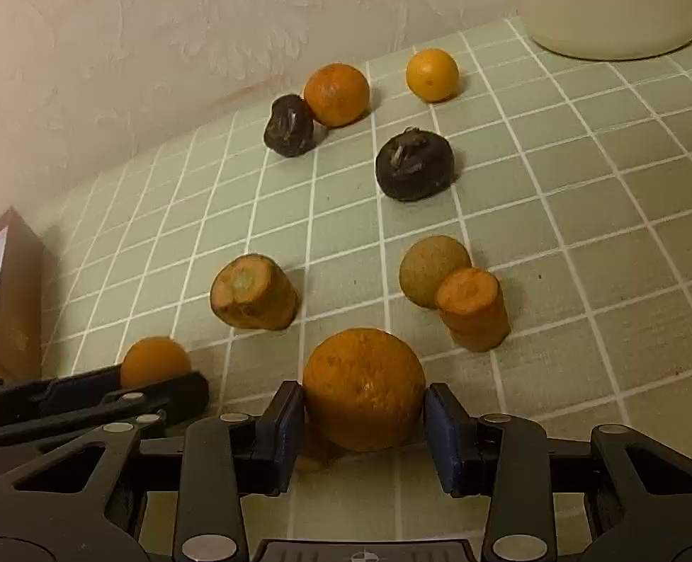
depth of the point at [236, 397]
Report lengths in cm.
Depth: 22.0 cm.

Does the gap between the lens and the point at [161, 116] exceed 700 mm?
no

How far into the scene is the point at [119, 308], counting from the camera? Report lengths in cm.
It's about 30.3 cm away.

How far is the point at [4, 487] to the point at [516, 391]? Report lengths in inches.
About 6.1 in.

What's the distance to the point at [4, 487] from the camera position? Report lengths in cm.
It's roughly 6.4 cm from the lens.

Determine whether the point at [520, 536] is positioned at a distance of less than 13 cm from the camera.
yes

